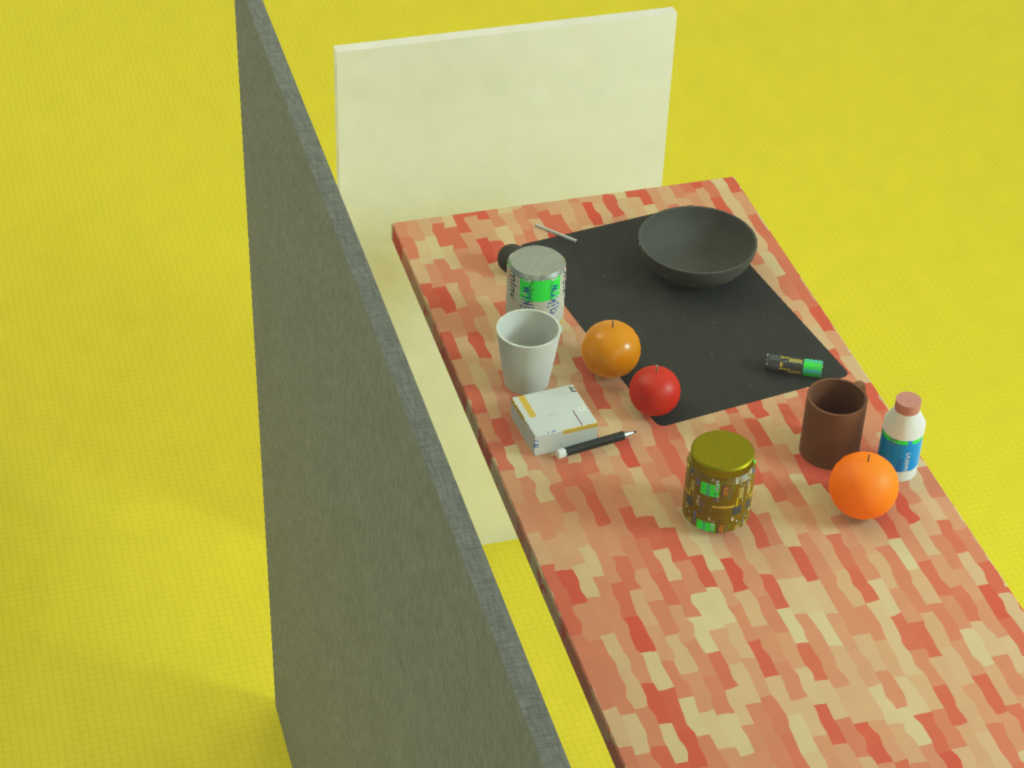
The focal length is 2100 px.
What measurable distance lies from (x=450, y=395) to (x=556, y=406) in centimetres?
98.0

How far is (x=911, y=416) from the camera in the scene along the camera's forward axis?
2446 mm

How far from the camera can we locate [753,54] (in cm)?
514.3

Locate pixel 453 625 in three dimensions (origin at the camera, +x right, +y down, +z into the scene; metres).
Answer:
(-0.052, 0.214, 1.864)

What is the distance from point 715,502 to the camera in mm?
2379

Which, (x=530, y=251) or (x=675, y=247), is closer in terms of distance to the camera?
(x=530, y=251)

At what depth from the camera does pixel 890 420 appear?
2457mm

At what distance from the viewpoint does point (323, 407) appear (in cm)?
241.9

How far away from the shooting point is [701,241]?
9.366ft

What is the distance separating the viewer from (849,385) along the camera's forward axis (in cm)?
250.8

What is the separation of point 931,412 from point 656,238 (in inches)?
55.31

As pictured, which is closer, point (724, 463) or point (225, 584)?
point (724, 463)

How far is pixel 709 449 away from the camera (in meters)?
2.380

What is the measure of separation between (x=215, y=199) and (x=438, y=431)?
1.250 metres

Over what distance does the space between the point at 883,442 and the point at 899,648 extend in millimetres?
295

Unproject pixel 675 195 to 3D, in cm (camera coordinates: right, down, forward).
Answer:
(23.1, -26.6, 296.3)

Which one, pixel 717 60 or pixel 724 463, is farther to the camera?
pixel 717 60
